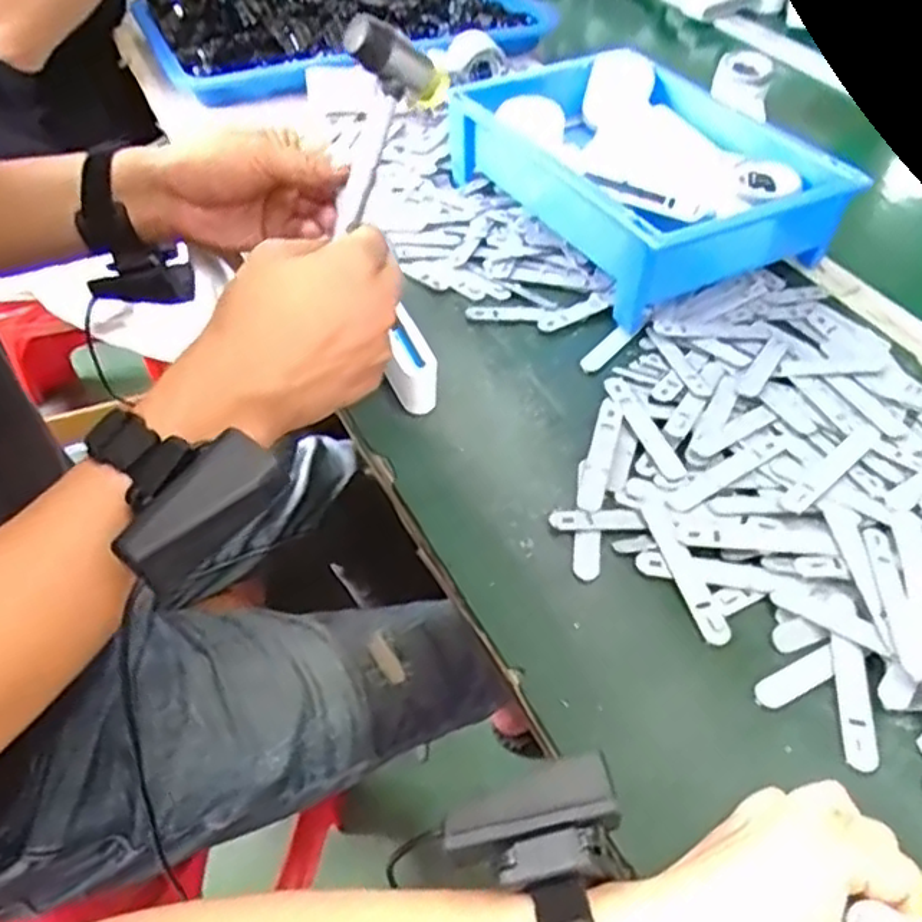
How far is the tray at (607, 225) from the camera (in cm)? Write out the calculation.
Endpoints: (471, 85), (814, 263)
Real size: about 33.8 cm
Size in pixels = sqrt((814 - 471)^2 + (263 - 85)^2) = 386 px
Focal length: about 800 px
Distance = focal length * real size / size in pixels = 800 * 33.8 / 386 = 70.1 cm
